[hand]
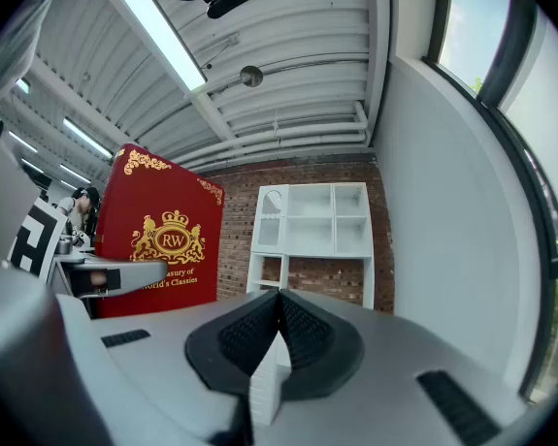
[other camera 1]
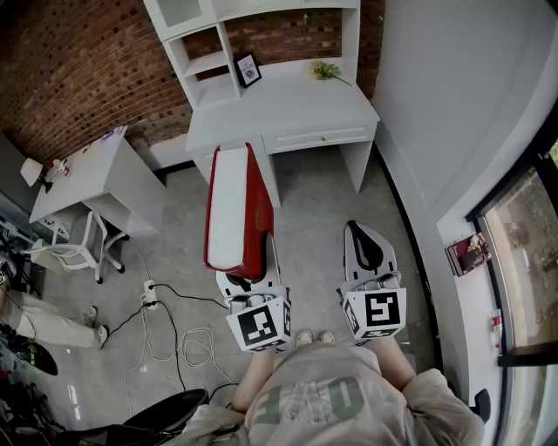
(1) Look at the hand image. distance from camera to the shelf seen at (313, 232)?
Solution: 4.6 feet.
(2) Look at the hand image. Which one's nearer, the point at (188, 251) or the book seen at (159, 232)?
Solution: The book seen at (159, 232).
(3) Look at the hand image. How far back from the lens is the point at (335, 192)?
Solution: 4.3 feet.
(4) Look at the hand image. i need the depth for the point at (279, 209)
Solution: 4.3 feet.
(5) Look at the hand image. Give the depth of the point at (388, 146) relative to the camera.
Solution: 3.8 feet.
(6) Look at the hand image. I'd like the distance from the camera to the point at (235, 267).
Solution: 5.2 feet.
